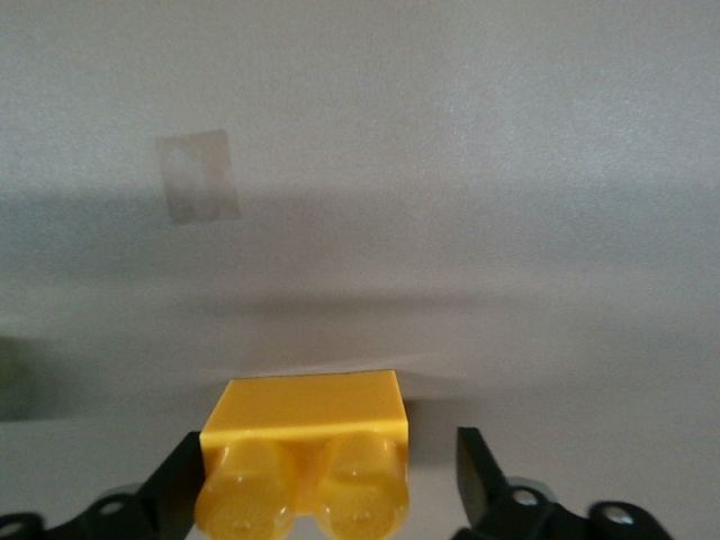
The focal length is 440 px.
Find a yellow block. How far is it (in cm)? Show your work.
Location: (308, 443)
Edge pixels: (204, 455), (406, 455)
Span in pixels = 406 - 204 = 202 px
Real span ~ 6.0 cm
Depth = focal length * real span / span in pixels = 440 * 6.0 / 202 = 13.1 cm
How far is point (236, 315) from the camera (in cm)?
15.7
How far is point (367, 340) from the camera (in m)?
0.162
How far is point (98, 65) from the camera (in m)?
0.138
